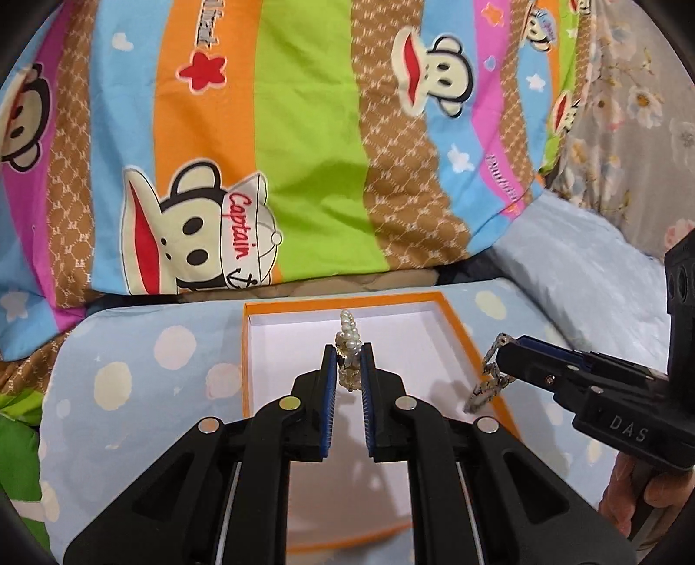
(1) the depth at the striped monkey-print quilt seen at [303, 152]?
Solution: ~307 mm
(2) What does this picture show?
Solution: Black gripper jaws hold a beaded item over a white, orange-edged tray or board on polka-dot fabric, while a hand-held gripper labeled DAS holds another shiny item at the right, with a colorful cartoon-monkey covering behind.
(3) How far into the scene is the spot seen at [278, 347], counting from the camera?
Solution: ~234 mm
(4) Can you tell how far pixel [441, 121] is from the camera?
Solution: ~399 mm
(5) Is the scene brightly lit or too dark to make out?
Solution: The scene is brightly lit and easy to make out.
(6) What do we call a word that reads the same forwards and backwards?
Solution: It is called a palindrome.
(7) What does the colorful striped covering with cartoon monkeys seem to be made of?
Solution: Fabric
